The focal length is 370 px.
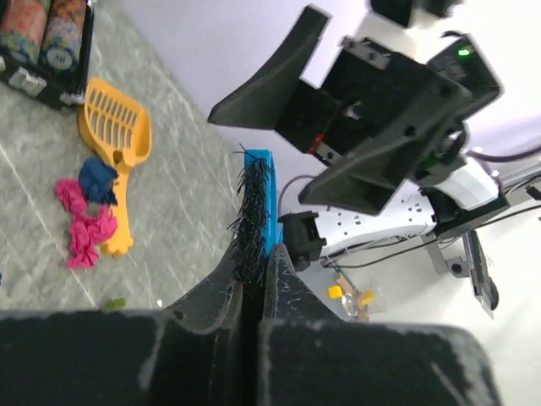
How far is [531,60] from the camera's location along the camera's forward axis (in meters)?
0.697

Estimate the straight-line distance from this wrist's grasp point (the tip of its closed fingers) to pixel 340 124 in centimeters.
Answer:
17.4

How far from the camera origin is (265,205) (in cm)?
12.3

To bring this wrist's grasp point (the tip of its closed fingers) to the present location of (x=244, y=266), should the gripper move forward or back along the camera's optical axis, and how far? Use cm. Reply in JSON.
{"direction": "back", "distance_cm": 4.1}

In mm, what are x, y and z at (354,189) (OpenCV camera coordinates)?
(56, -9, 242)

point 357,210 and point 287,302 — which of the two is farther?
point 357,210

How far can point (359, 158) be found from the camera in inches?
8.66

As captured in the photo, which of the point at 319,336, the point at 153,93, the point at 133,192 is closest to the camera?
the point at 319,336

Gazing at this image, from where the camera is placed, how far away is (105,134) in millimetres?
499

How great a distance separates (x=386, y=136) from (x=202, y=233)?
0.416 metres

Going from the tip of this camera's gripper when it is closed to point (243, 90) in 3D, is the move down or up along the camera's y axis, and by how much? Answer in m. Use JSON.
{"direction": "up", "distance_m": 0.098}

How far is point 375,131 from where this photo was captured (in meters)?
0.265

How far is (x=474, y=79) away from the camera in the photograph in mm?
293

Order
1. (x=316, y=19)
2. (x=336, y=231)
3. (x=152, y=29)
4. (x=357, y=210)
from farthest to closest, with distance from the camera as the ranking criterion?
(x=152, y=29) > (x=336, y=231) > (x=316, y=19) > (x=357, y=210)

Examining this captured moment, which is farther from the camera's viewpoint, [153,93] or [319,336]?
[153,93]

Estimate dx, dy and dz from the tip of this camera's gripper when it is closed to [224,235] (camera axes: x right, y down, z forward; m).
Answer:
(-0.076, 0.038, 0.489)

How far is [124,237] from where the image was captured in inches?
16.99

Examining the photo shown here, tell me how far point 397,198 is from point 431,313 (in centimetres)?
76.7

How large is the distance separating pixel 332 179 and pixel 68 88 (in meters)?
0.364

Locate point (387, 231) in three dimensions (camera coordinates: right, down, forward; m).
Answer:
(0.186, 0.045, 0.576)

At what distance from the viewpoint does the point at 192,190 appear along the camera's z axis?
616mm

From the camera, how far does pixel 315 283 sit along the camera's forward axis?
0.862m

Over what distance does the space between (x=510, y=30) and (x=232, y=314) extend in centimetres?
82.7

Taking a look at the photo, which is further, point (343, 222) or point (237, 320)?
point (343, 222)

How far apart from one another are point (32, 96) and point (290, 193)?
58.7 centimetres

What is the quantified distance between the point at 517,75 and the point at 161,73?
70.2 centimetres

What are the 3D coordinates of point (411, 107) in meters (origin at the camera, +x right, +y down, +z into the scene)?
(0.090, -0.060, 0.230)
